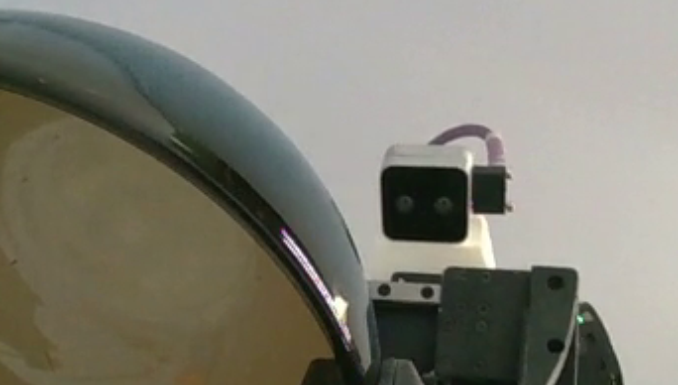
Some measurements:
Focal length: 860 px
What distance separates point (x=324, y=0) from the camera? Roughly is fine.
Point (x=324, y=0) sits about 78 cm away.

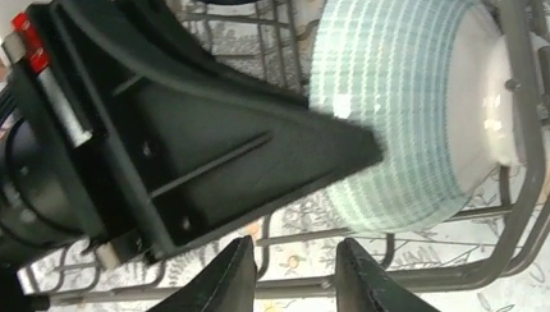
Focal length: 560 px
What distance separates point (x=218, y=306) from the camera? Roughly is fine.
Point (x=218, y=306) sits about 9 cm away.

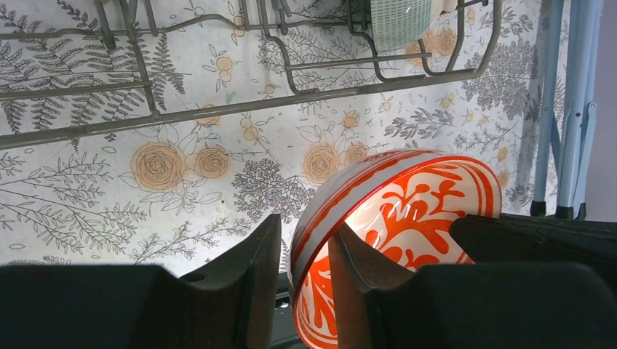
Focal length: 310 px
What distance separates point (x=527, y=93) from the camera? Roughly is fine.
Point (x=527, y=93) sits about 44 cm away.

